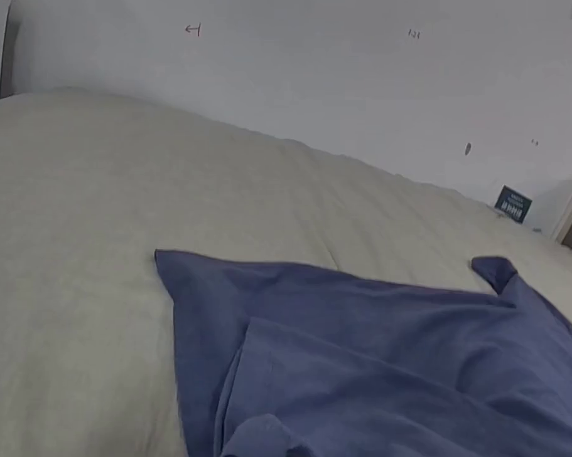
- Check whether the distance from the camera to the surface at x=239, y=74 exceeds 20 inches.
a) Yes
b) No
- a)
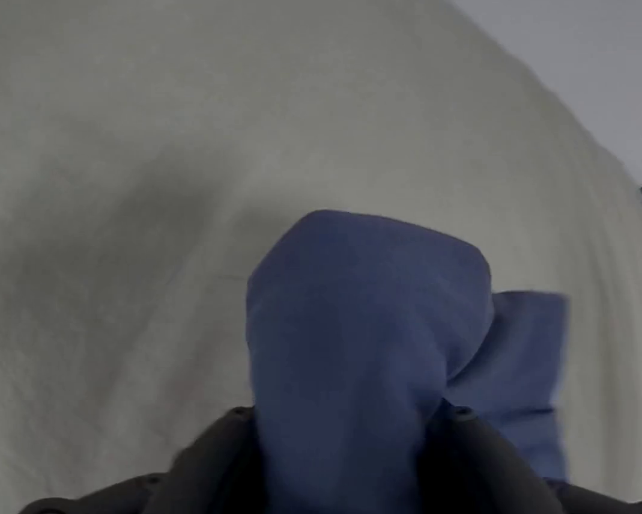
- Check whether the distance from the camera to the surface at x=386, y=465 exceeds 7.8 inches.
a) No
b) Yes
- a)
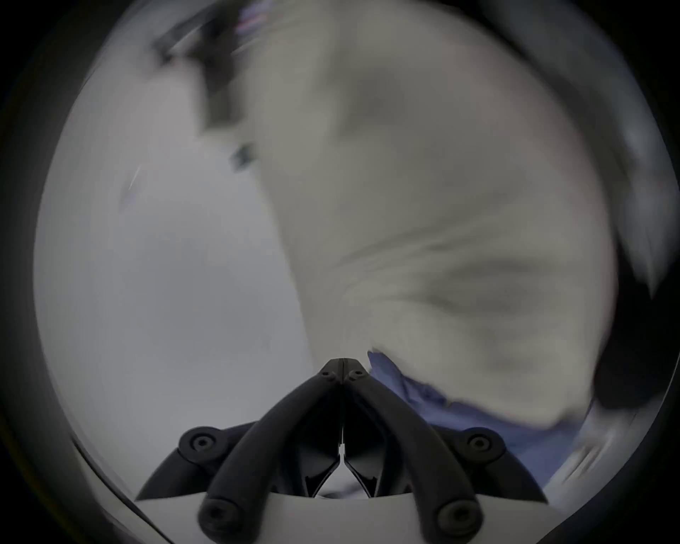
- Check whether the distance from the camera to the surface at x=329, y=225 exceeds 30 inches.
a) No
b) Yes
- a)
